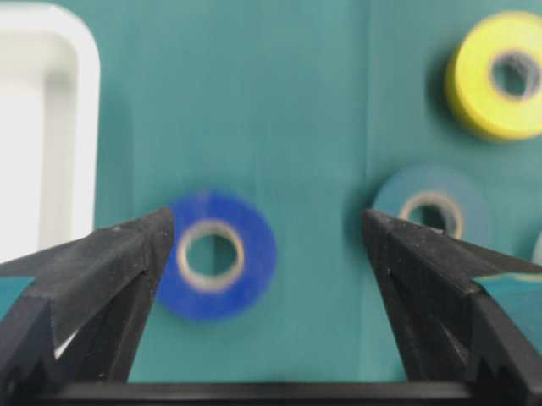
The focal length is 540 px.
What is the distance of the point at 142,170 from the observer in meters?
0.32

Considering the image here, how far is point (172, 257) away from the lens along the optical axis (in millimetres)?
304

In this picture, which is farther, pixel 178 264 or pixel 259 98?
pixel 259 98

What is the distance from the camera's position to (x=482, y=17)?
1.129 feet

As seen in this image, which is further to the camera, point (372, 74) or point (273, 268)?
point (372, 74)

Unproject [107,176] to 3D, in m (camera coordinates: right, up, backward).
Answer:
(-0.093, 0.014, -0.323)

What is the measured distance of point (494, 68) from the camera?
1.110 ft

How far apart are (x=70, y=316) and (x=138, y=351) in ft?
0.77

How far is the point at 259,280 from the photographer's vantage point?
0.999 ft

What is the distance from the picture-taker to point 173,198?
324 millimetres

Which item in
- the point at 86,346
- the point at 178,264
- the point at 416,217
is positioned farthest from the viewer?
the point at 416,217

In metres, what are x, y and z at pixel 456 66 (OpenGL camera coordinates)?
(0.116, 0.080, -0.322)

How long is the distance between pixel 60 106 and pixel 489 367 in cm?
29.5

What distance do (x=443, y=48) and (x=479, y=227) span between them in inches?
4.57

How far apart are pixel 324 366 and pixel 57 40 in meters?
0.24

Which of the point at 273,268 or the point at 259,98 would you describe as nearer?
the point at 273,268

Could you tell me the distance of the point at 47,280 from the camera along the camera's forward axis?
10.0cm

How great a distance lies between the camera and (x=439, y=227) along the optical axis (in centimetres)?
33.0

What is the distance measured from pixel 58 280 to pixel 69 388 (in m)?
0.02

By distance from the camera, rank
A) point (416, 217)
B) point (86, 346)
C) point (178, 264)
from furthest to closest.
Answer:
point (416, 217)
point (178, 264)
point (86, 346)

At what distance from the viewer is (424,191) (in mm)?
314

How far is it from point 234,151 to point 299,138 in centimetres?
4.1

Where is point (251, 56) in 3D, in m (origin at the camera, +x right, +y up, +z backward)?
(-0.007, 0.089, -0.335)
